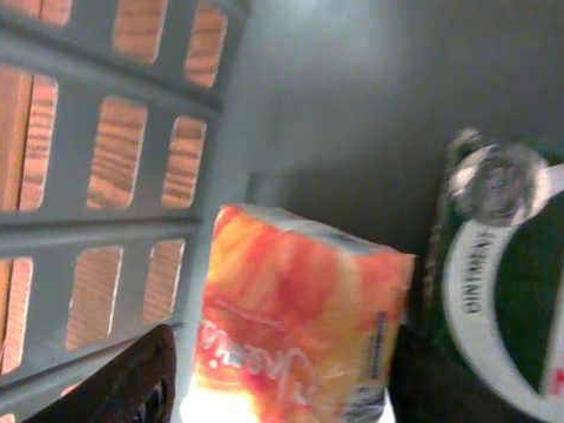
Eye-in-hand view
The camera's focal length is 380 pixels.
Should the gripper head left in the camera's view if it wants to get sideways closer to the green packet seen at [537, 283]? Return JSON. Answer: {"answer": "no"}
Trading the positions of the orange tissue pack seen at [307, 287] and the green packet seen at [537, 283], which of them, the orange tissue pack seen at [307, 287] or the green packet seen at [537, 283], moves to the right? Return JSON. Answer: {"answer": "the orange tissue pack"}
